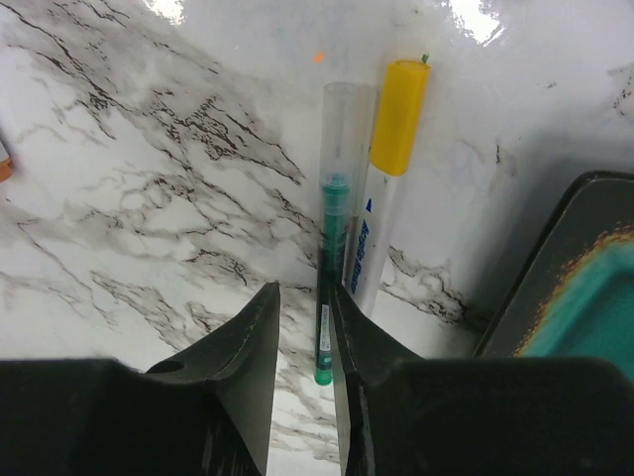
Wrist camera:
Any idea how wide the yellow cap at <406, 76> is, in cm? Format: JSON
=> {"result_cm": 1.2}
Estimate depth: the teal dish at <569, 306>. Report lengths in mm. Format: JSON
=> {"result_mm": 145}
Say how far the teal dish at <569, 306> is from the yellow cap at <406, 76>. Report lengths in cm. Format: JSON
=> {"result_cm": 10.7}
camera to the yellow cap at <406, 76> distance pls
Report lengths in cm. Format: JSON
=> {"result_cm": 10.4}
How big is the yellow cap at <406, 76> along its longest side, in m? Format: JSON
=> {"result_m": 0.031}
